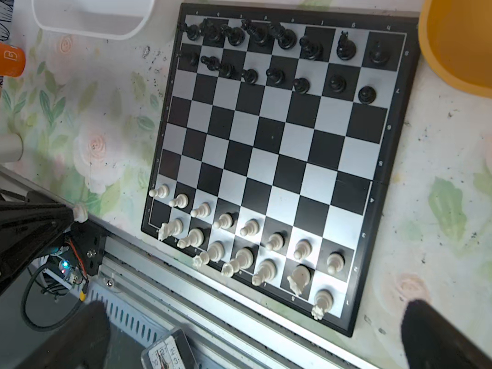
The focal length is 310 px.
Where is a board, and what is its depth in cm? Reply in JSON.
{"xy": [284, 156], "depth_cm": 32.6}
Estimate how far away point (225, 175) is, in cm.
35.7
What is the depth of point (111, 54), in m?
0.469
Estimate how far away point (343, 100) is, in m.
0.301
